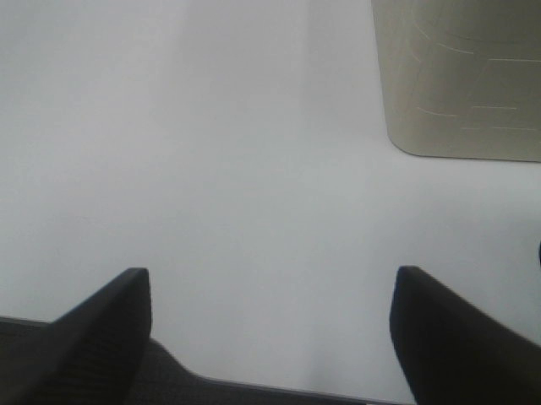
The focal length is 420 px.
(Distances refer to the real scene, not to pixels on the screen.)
Q: Find the distance between the spot at column 333, row 126 and the spot at column 155, row 248.
A: 22.0 centimeters
Q: the depth at the spot at column 333, row 126?
A: Somewhere near 44.8 centimeters.
Q: distance from camera to the spot at column 155, row 248?
A: It's 36.9 centimeters away.
